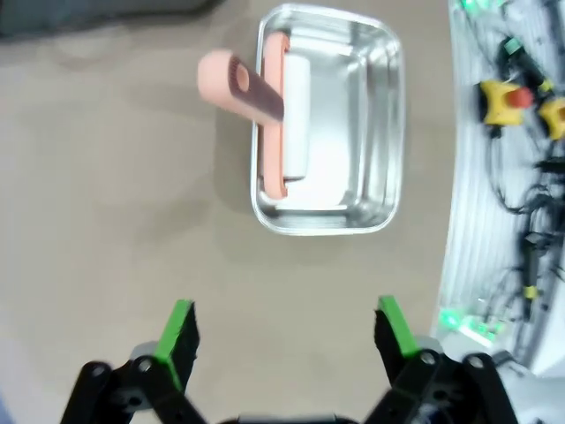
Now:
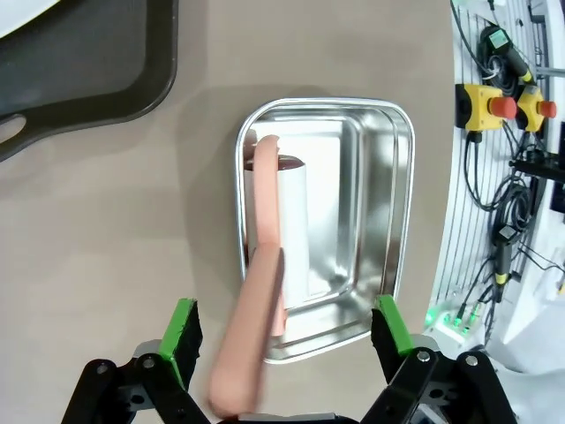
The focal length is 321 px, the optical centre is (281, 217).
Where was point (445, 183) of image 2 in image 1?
[451, 133]
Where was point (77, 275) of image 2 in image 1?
[121, 140]
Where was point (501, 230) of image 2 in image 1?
[527, 236]
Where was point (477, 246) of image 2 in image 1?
[502, 253]
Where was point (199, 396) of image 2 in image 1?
[199, 300]
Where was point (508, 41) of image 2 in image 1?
[520, 47]
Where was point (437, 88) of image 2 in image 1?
[436, 51]
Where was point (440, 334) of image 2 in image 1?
[464, 337]
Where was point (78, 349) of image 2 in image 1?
[98, 215]
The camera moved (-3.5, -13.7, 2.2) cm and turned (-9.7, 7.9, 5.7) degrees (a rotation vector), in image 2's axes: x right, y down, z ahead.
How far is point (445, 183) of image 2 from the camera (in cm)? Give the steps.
Match in image 1: (451, 133)
Lens distortion: too large to triangulate
Depth by eye ≈ 31.4 cm
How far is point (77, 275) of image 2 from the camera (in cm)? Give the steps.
Match in image 1: (121, 140)
Lens distortion: too large to triangulate
Depth by eye ≈ 20.1 cm
